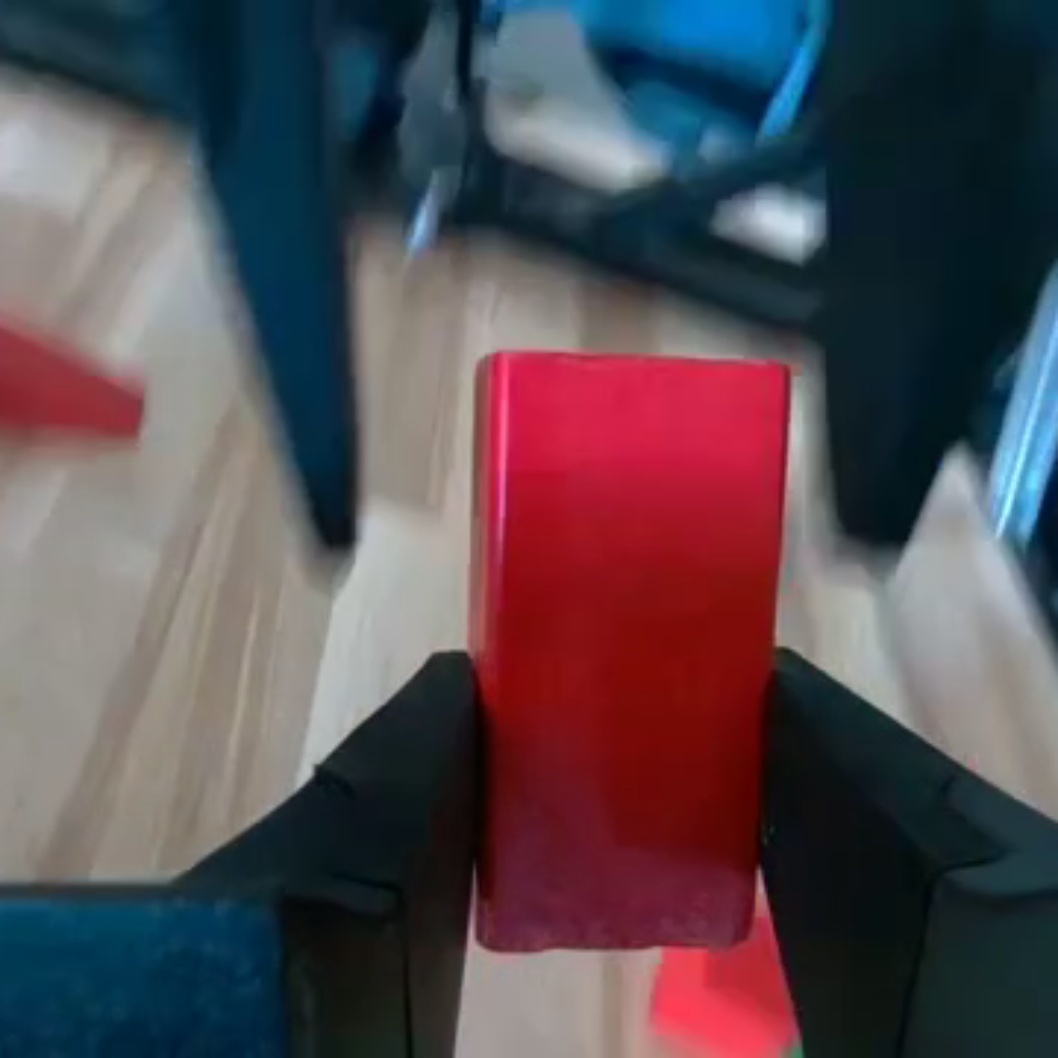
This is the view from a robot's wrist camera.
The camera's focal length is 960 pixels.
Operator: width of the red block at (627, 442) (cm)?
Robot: 3.0 cm wide.
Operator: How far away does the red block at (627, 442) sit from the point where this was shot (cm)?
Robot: 9.3 cm, roughly.
